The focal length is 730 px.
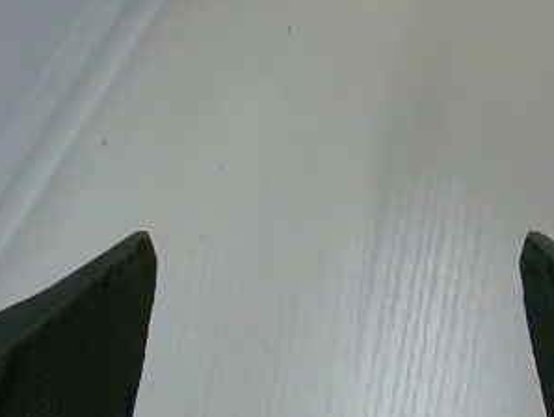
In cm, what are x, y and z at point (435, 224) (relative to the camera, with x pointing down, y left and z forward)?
(0.6, -6.3, 28.6)

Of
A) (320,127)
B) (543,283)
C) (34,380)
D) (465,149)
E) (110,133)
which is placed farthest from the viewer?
(110,133)

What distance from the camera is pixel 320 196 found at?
1.033 feet

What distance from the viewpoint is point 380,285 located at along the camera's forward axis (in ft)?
0.974

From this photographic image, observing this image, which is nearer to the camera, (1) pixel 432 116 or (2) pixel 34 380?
(2) pixel 34 380

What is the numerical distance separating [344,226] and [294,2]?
107 mm

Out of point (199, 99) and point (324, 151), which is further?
point (199, 99)

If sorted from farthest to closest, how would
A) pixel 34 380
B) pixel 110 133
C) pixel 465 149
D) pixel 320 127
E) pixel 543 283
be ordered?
pixel 110 133 > pixel 320 127 > pixel 465 149 > pixel 543 283 > pixel 34 380

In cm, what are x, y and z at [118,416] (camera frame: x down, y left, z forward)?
(3.5, 2.6, 12.9)

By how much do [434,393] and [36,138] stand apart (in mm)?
238

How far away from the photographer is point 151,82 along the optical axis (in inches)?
14.67

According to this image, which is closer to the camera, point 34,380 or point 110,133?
point 34,380

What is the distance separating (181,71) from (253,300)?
0.392ft

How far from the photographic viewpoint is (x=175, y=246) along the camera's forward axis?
0.355 metres

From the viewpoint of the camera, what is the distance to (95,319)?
0.385 feet

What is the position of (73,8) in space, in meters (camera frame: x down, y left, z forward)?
(-0.093, 0.094, 0.341)

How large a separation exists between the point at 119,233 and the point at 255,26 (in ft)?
0.406

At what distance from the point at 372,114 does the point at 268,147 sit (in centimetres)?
5.3

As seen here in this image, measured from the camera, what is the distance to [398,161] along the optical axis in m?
0.296

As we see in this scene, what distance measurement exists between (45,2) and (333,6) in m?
0.129

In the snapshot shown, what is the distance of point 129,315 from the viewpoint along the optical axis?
0.135 m

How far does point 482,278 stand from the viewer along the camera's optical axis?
27.5 cm

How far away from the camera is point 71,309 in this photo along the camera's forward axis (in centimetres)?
10.9
